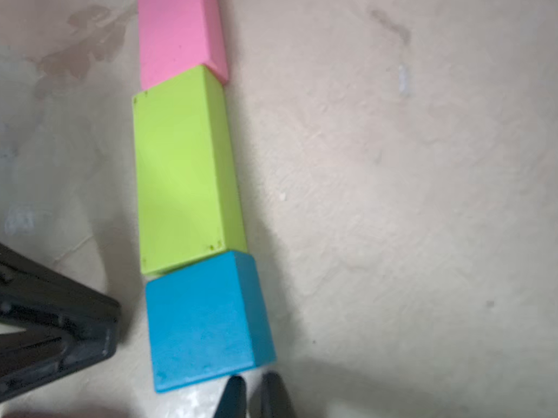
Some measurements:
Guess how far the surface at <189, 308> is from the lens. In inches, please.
3.9
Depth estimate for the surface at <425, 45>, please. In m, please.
0.111
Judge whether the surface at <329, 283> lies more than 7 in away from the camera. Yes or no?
no
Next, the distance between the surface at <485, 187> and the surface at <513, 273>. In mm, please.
20
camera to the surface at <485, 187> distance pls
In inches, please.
3.8
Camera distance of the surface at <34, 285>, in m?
0.098
